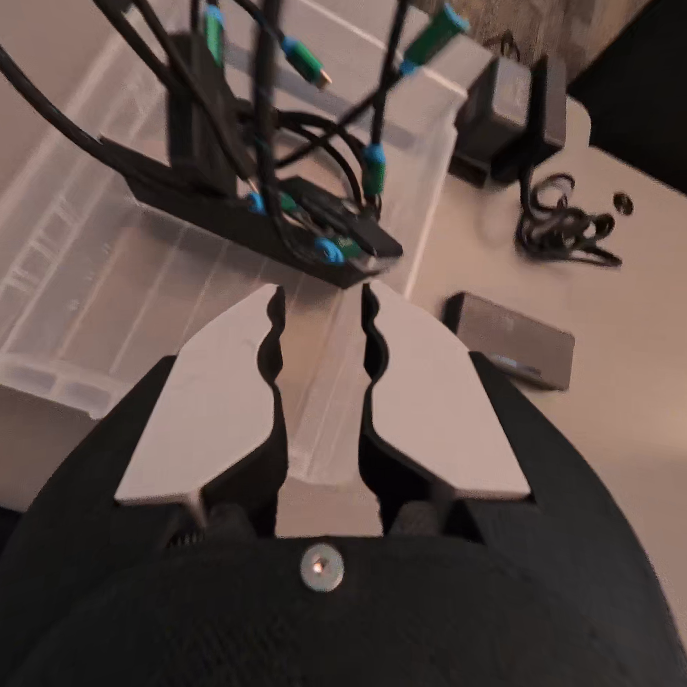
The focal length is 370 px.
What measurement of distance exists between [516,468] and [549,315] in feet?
1.226

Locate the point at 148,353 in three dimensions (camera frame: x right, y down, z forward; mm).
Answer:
(-146, 5, 269)

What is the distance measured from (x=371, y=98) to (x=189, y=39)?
9.9cm

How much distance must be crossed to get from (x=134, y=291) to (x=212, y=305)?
5.8 cm

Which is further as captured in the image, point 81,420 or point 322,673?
point 81,420

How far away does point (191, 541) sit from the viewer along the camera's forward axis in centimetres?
6.8

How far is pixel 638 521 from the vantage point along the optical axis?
42.0 cm

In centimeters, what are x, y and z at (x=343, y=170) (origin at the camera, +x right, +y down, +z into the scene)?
(-0.1, -15.9, 32.0)

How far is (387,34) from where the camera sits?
0.365 metres

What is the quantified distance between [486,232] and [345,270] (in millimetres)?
194

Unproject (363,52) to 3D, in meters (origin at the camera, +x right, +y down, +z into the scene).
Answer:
(0.015, -0.236, 0.276)

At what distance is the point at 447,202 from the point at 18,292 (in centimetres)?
35.3

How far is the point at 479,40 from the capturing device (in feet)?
4.430

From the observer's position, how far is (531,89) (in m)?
0.343

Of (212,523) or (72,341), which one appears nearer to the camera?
(212,523)

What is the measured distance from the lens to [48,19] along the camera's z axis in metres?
0.266

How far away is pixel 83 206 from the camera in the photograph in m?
0.214

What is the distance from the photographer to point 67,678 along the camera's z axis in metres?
0.043

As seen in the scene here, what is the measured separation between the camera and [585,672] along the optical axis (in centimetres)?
4.6
